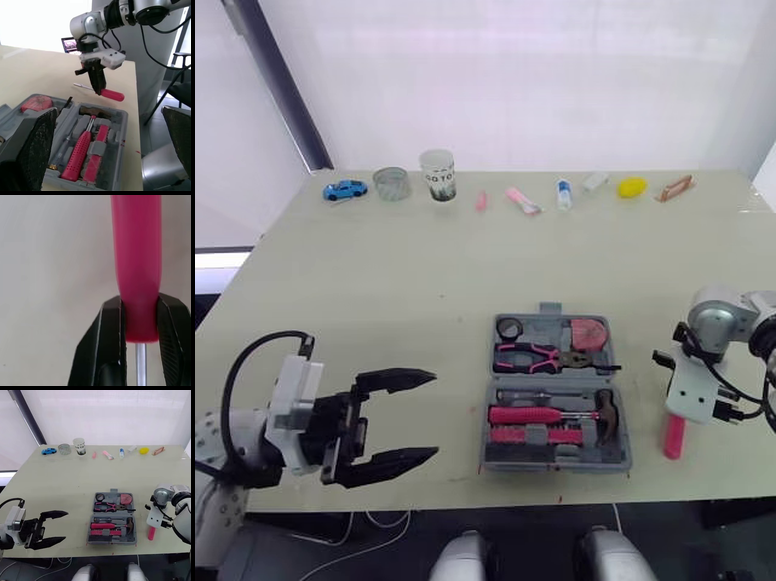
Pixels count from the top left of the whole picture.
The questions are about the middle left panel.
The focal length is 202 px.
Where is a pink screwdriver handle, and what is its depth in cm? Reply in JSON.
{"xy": [135, 242], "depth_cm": 7.9}
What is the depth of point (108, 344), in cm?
6.3
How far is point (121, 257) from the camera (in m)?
0.083
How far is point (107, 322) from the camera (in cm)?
7.0
